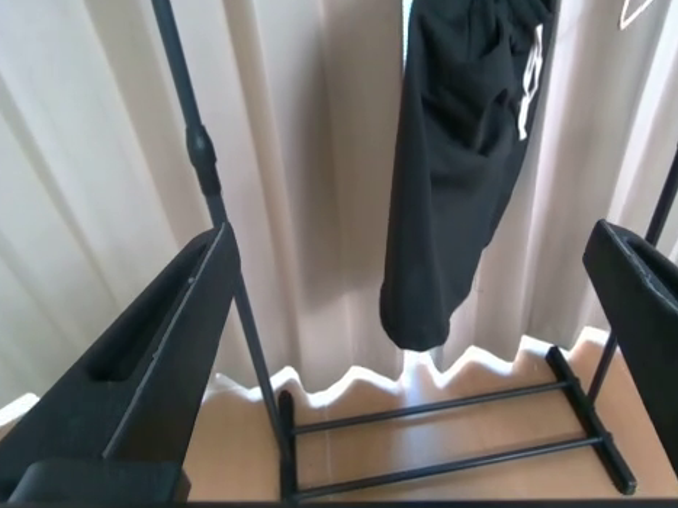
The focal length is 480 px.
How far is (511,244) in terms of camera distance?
1051 mm

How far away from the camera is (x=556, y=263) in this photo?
1139 mm

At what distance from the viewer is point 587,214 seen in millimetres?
1024

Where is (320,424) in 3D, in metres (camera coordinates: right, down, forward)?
(-0.047, 0.441, 1.228)

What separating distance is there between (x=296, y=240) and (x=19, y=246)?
0.544 meters

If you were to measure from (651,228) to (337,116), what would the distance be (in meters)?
0.607

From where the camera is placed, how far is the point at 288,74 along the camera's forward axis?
811 mm

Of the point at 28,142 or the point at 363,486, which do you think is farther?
the point at 363,486

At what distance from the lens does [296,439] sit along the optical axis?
1210mm

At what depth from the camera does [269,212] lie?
976 mm

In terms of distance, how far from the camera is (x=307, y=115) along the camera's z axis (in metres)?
0.859

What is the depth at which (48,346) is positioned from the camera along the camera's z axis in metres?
1.190

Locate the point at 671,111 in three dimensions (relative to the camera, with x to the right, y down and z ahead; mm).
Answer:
(667, -288, 889)

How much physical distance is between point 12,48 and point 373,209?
0.651 m

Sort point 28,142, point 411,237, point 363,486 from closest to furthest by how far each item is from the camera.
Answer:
1. point 411,237
2. point 28,142
3. point 363,486

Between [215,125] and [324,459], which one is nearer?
[215,125]

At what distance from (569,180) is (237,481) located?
1043mm

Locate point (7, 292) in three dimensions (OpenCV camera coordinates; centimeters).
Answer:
(-70.6, 8.3, 107.1)

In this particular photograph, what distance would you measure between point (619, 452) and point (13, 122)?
1.407 meters

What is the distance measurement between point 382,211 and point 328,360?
18.51 inches

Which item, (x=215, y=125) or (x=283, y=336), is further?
(x=283, y=336)

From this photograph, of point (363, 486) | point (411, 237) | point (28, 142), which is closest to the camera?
point (411, 237)

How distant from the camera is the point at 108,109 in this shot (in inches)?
31.99
